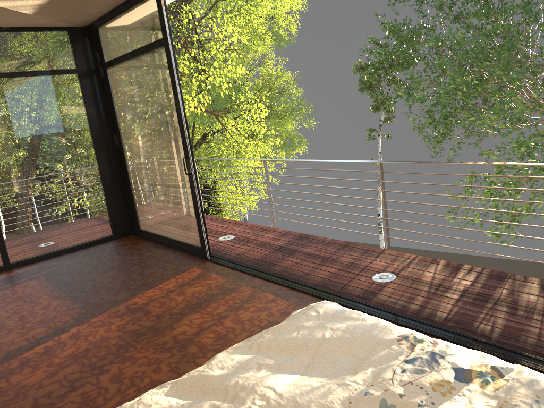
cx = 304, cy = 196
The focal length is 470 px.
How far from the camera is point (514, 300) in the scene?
2.86 m

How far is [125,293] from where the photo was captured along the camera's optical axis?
12.7 feet

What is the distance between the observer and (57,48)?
5182 millimetres

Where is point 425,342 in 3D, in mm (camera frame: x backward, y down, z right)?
(-1443, 449, 371)

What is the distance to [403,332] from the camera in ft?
5.06

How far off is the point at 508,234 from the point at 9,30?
516cm

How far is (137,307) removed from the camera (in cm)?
354

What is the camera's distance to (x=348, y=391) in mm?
1236

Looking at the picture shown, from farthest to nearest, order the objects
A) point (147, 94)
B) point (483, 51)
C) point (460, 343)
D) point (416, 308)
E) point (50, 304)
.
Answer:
point (483, 51)
point (147, 94)
point (50, 304)
point (416, 308)
point (460, 343)

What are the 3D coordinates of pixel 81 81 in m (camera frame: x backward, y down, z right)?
(-5.36, -1.32, -2.55)

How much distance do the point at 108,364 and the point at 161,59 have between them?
2661 millimetres

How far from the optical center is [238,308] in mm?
3293

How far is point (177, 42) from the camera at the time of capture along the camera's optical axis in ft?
34.3

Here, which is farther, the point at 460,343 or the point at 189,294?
the point at 189,294

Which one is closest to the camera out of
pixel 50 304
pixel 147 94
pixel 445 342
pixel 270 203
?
pixel 445 342

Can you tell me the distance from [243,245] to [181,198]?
0.77 metres

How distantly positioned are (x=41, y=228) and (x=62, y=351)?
2.68 m

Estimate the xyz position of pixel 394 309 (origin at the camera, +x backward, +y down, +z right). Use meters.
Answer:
(-2.95, 0.71, 0.57)

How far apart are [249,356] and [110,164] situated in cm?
474

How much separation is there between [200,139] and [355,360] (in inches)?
641

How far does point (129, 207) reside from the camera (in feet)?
18.9

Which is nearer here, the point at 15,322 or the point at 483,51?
the point at 15,322

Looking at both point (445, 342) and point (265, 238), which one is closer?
point (445, 342)
